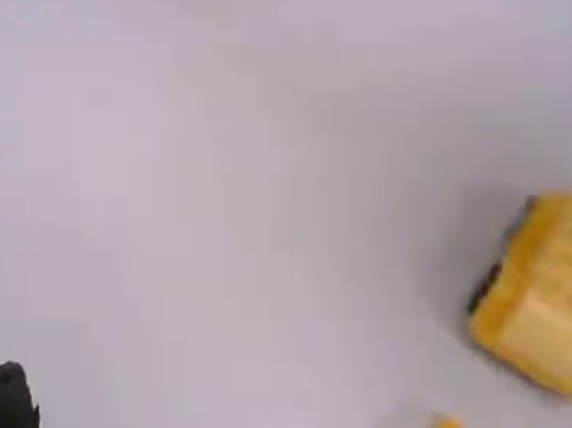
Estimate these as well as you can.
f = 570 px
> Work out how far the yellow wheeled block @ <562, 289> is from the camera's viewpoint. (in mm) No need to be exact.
I'd estimate 232 mm.
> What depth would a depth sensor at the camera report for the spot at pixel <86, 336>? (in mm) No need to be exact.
Roughly 247 mm.
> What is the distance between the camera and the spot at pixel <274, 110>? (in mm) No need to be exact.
Roughly 326 mm.
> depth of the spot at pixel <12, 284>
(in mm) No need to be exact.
That's 257 mm.
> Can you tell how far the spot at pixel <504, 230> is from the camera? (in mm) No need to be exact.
The depth is 293 mm.
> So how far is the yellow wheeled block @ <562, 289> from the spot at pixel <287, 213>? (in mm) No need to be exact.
Somewhere around 131 mm.
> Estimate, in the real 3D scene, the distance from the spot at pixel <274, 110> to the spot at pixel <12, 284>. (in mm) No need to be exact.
That's roughly 162 mm.
